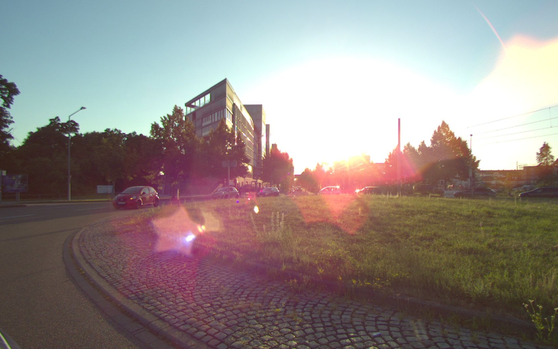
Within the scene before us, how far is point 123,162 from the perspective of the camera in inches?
1646

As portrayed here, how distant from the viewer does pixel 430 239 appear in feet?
23.4

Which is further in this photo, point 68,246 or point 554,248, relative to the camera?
point 68,246

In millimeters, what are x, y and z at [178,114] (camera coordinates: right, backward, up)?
(-14917, -49167, 8683)

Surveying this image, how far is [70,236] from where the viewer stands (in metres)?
9.51

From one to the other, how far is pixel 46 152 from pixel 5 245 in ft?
200

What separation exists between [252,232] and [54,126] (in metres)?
76.1

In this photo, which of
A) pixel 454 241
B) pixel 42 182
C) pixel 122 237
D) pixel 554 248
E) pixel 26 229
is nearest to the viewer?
pixel 554 248

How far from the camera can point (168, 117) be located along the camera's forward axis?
47.4 meters

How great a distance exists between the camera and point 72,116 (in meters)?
37.3

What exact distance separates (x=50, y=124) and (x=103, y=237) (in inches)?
2861

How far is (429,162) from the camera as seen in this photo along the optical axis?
71.0 meters

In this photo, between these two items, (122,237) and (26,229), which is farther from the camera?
(26,229)

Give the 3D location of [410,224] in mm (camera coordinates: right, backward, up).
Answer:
(3596, -9203, -1341)

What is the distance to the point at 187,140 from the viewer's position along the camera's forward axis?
166 ft

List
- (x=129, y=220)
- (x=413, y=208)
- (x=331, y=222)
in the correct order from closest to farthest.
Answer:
(x=331, y=222) < (x=129, y=220) < (x=413, y=208)

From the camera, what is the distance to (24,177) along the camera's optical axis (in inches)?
1873

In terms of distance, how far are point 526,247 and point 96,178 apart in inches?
3079

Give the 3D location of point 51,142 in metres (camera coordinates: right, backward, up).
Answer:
(-41.60, -59.96, 5.73)

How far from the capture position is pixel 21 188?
47.1 m

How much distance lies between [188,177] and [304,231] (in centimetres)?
4154

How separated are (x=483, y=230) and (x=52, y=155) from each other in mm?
68138
